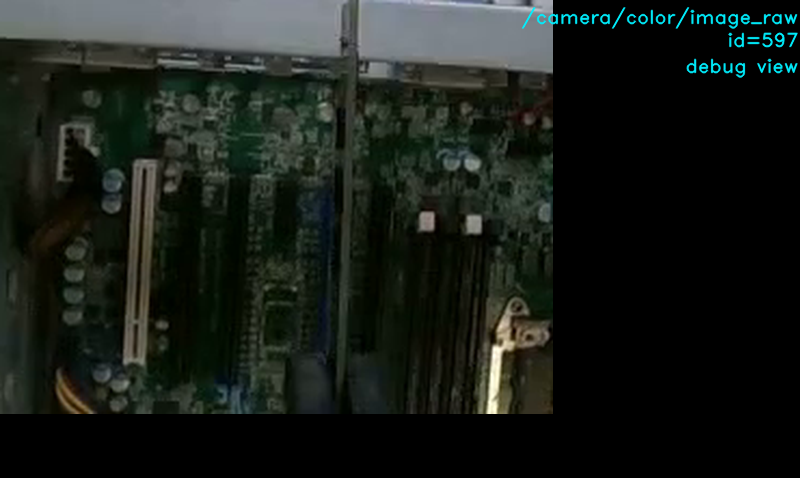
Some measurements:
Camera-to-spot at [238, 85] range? 36.6 cm
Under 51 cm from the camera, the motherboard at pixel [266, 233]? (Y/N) Y
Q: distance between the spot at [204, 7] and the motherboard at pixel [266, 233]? 17.8 cm
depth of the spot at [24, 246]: 33.5 cm
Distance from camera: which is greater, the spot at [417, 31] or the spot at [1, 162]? the spot at [1, 162]
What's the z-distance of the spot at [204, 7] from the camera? 21.1 cm
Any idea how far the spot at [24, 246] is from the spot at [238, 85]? 11.2 cm
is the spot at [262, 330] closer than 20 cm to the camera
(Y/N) N
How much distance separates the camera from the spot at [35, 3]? 20.7 cm
